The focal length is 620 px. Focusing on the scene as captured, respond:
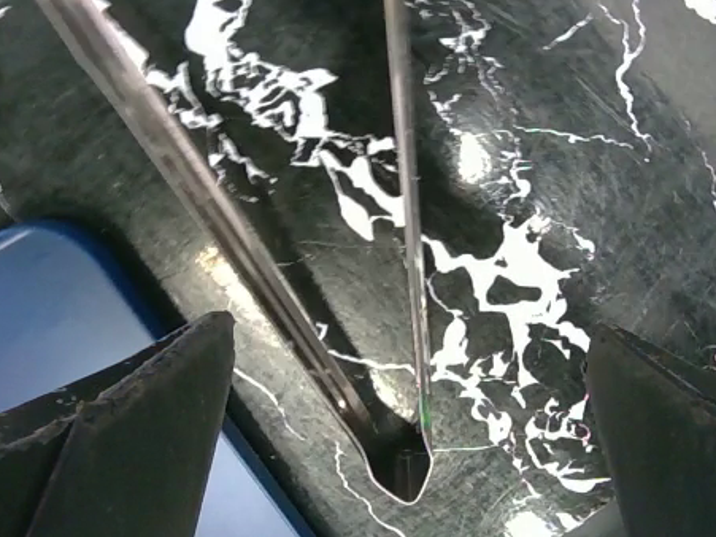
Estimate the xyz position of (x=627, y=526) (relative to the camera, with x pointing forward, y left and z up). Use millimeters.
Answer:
(116, -52, -50)

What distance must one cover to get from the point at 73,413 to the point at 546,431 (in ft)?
0.541

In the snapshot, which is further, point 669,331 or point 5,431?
point 669,331

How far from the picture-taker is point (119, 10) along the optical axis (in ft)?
0.574

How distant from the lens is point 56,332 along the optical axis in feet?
0.689

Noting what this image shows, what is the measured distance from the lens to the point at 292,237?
194 mm

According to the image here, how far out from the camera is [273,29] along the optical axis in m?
0.174

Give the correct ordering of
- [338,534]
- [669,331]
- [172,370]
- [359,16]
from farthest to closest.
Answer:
[338,534], [669,331], [359,16], [172,370]

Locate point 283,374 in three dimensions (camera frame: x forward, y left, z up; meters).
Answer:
(0.211, 0.024, -0.035)

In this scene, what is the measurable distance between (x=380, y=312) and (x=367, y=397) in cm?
3.2

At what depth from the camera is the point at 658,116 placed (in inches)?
6.90

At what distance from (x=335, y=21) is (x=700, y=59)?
0.345 ft

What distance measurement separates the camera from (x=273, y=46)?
0.576ft

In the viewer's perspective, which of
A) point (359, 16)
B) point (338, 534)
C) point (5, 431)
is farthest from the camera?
point (338, 534)

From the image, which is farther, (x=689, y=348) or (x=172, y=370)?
(x=689, y=348)

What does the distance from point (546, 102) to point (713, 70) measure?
0.049 meters

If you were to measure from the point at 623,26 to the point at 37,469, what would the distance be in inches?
6.74

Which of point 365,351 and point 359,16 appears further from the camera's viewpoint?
point 365,351

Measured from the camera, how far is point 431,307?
200 millimetres

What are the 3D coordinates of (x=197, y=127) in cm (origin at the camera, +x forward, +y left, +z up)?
(18.5, 4.6, 4.1)

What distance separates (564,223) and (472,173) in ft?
0.108

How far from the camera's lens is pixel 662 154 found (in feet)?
0.587

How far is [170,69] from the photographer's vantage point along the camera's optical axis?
180 millimetres
